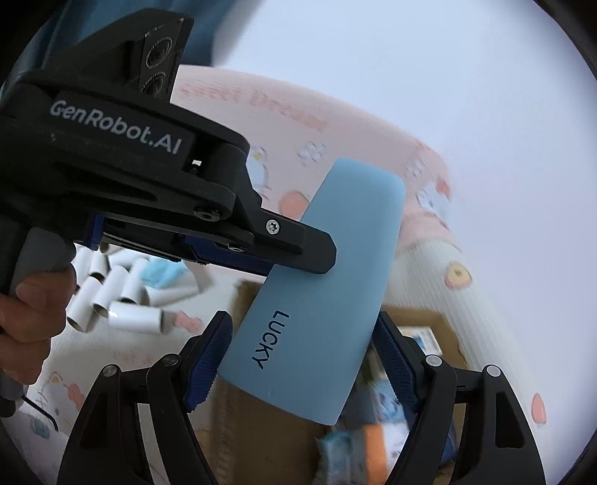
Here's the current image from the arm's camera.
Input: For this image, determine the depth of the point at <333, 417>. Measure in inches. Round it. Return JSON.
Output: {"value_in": 3}
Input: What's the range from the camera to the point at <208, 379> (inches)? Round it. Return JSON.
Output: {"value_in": 3}
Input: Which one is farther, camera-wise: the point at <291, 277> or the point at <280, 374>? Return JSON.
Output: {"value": "point at <291, 277>"}
